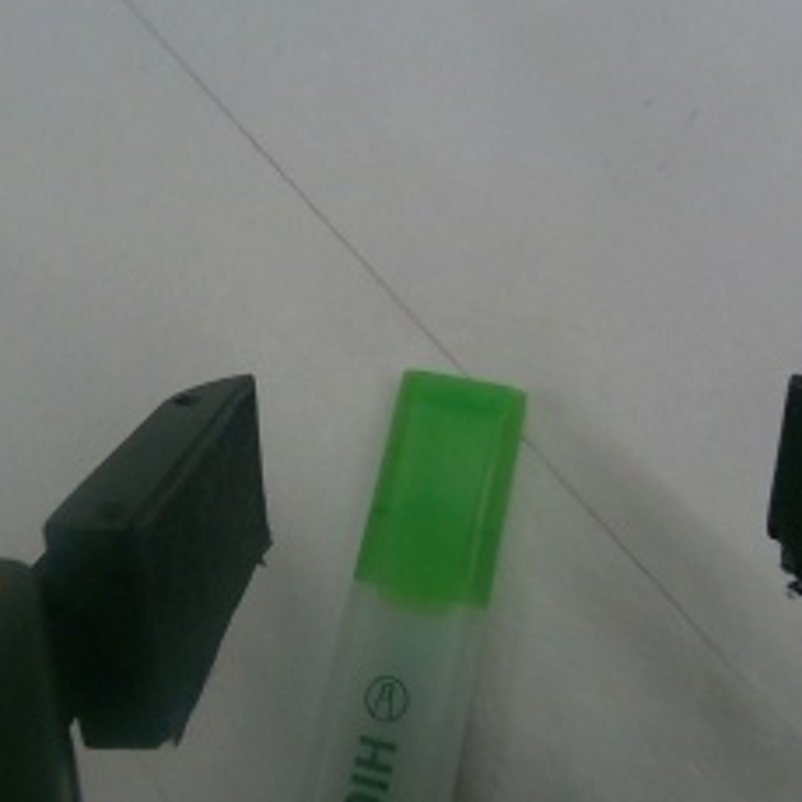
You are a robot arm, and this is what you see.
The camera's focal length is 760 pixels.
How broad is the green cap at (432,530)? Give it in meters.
Around 0.02 m

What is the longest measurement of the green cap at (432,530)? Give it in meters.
Around 0.04 m

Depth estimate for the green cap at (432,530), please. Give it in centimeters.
Around 13 cm

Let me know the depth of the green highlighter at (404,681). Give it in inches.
Around 5 in

